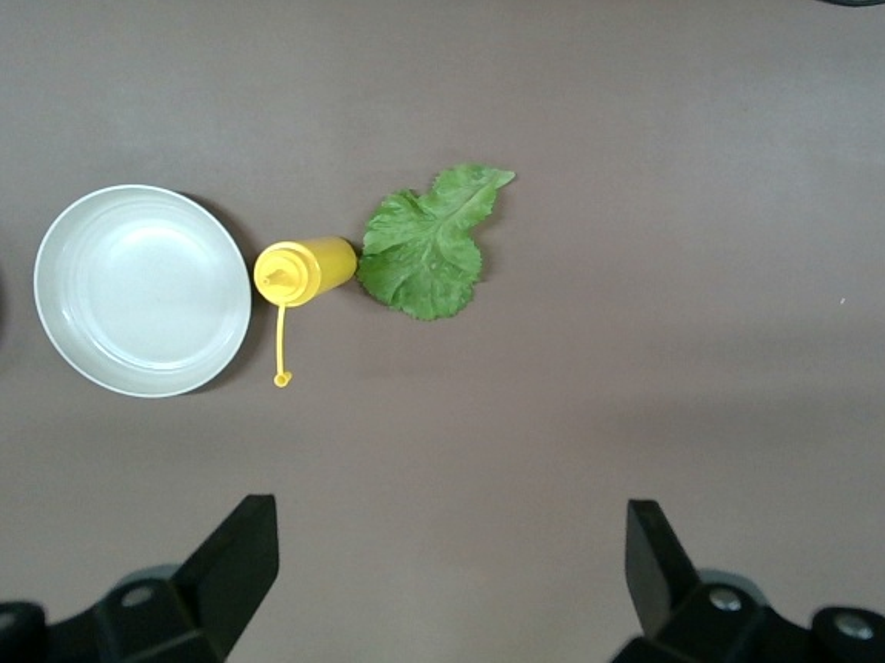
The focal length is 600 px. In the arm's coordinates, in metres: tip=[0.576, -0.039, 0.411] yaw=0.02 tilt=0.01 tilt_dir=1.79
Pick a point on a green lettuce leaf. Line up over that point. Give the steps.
Green lettuce leaf: pixel (422, 262)
Spot straight below the gripper: (481, 311)
Gap right in the image ≈ -0.054 m
Gap up in the image ≈ 0.049 m
Image right, in the arm's axes = (cos(yaw), sin(yaw)) = (cos(0.02), sin(0.02)) = (1.000, 0.020)
Image up, in the arm's axes = (-sin(yaw), cos(yaw)) = (-0.020, 1.000)
Move = gap right · image right + gap up · image up = -0.054 · (1.000, 0.020) + 0.049 · (-0.020, 1.000) = (-0.055, 0.048) m
Target = tip + move = (0.576, -0.039) + (-0.055, 0.048) = (0.521, 0.009) m
Distance to move = √((-0.055)² + 0.048²) = 0.073 m
Already lined up (within 0.02 m)? 0.073 ≥ 0.02, so no
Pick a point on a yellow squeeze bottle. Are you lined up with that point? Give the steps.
Yellow squeeze bottle: pixel (293, 271)
Spot straight below the gripper: (481, 311)
Gap right in the image ≈ -0.129 m
Gap up in the image ≈ 0.051 m
Image right, in the arm's axes = (cos(yaw), sin(yaw)) = (cos(0.02), sin(0.02)) = (1.000, 0.020)
Image up, in the arm's axes = (-sin(yaw), cos(yaw)) = (-0.020, 1.000)
Move = gap right · image right + gap up · image up = -0.129 · (1.000, 0.020) + 0.051 · (-0.020, 1.000) = (-0.130, 0.048) m
Target = tip + move = (0.576, -0.039) + (-0.130, 0.048) = (0.446, 0.009) m
Distance to move = √((-0.130)² + 0.048²) = 0.139 m
Lined up (within 0.02 m)? 0.139 ≥ 0.02, so no
